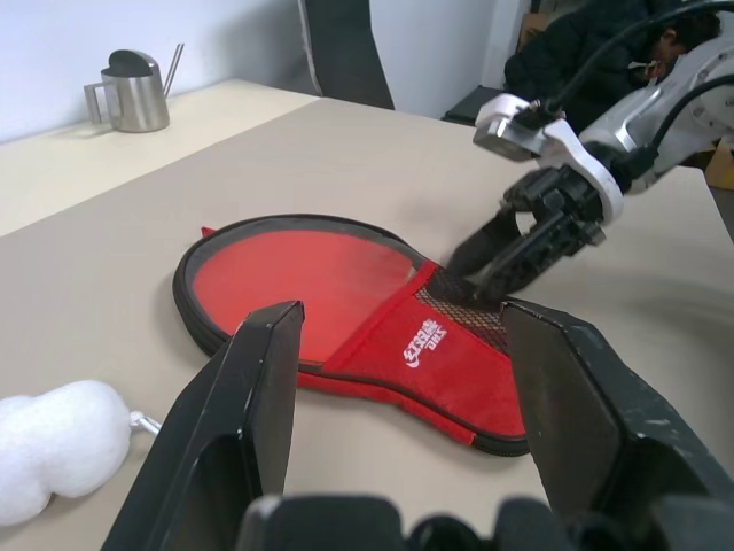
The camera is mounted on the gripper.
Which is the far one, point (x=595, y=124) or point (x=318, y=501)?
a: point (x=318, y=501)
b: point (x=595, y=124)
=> b
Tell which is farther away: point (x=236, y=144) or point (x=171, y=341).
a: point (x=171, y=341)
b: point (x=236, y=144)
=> b
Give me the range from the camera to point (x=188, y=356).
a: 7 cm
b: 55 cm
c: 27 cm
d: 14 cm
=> c
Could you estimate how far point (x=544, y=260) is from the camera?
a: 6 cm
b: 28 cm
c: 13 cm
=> b
